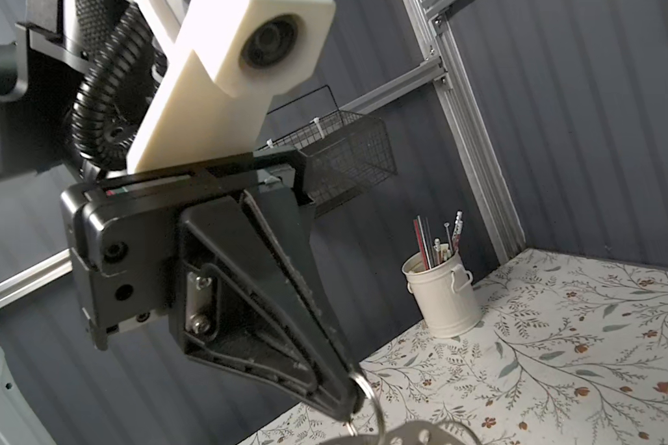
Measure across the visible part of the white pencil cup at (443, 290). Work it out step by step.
True span ≈ 9.2 cm
Edge pixels: (418, 304), (472, 276)
Span in pixels = √((472 - 418)² + (304 - 276)²) = 61 px
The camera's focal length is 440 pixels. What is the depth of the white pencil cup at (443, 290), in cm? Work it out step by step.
Depth = focal length × true span / span in pixels = 440 × 9.2 / 61 = 66.4 cm
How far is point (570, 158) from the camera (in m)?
0.70
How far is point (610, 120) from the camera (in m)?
0.61
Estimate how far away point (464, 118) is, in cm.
84.6
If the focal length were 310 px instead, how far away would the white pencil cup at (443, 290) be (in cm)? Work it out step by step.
Depth = focal length × true span / span in pixels = 310 × 9.2 / 61 = 46.8 cm
